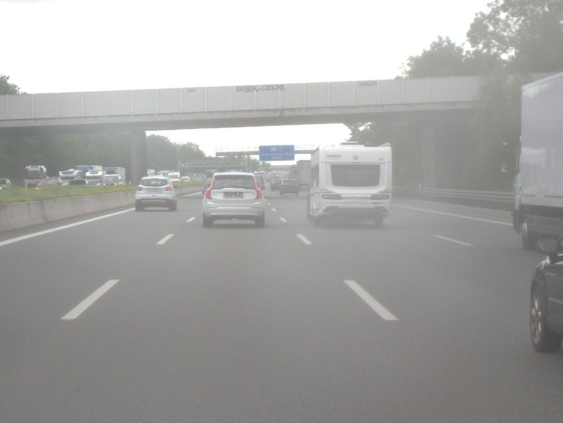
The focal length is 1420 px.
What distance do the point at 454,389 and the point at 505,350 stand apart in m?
2.53

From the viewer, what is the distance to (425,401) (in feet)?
32.1

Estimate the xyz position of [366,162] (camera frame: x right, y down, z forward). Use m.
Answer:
(2.56, -1.47, 42.80)

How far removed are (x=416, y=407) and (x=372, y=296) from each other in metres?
8.84

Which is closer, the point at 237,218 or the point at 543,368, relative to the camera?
the point at 543,368

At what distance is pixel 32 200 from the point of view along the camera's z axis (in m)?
44.0

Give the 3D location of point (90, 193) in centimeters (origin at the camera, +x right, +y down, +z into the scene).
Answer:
(-806, -76, 5990)

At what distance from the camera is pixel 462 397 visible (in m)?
9.87

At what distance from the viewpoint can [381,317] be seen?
50.3 ft

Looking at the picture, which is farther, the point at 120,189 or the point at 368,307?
the point at 120,189

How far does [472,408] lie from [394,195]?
1317 inches

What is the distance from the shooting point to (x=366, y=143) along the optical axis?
42.9 metres

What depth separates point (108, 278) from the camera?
21.0m

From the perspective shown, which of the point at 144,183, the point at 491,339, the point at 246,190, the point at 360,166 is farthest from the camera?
the point at 144,183

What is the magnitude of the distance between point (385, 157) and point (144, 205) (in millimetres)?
28739

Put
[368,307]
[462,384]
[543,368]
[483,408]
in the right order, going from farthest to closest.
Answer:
[368,307]
[543,368]
[462,384]
[483,408]

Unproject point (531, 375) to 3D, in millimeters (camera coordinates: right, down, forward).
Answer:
(1924, 1250, 11016)

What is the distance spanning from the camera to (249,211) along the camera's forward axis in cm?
4260

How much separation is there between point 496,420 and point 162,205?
186 ft

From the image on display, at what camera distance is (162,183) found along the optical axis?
214ft

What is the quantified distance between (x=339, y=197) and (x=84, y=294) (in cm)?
2473

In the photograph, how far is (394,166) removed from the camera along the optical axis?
4288 centimetres

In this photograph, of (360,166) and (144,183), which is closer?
(360,166)
